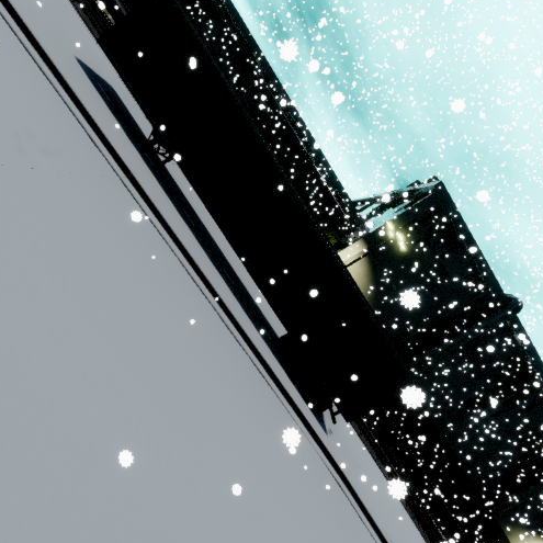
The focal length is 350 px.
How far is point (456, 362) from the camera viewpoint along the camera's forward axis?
110 feet

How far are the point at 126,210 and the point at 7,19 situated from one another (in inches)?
212

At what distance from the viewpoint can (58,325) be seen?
13.5 feet

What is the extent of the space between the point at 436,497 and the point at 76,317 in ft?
141

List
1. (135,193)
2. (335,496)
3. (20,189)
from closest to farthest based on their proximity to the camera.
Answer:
(20,189) → (135,193) → (335,496)

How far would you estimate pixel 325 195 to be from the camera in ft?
130

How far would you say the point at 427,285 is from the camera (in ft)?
107

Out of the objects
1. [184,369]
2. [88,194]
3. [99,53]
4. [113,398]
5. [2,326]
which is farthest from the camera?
[99,53]

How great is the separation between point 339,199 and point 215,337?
113 feet

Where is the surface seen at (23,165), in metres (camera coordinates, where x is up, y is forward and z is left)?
(1.69, 5.47, 3.96)

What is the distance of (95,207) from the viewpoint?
6.93 m

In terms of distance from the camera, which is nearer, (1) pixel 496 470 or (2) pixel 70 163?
(2) pixel 70 163

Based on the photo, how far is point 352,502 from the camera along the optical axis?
36.7 ft

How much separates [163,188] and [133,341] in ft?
25.4

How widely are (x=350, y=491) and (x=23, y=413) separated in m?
11.5

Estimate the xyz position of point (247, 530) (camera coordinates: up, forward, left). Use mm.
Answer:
(-3965, 5210, 378)

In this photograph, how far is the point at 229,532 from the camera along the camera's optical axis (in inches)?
189

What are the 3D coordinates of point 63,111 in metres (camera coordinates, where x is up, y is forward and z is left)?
(3.84, 8.37, 5.04)

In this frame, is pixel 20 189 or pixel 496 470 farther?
pixel 496 470

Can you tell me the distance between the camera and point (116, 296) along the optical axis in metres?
5.70

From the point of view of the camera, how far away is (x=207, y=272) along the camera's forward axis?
10.5 metres

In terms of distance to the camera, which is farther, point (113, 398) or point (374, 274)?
point (374, 274)

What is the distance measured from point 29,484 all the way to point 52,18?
1431cm
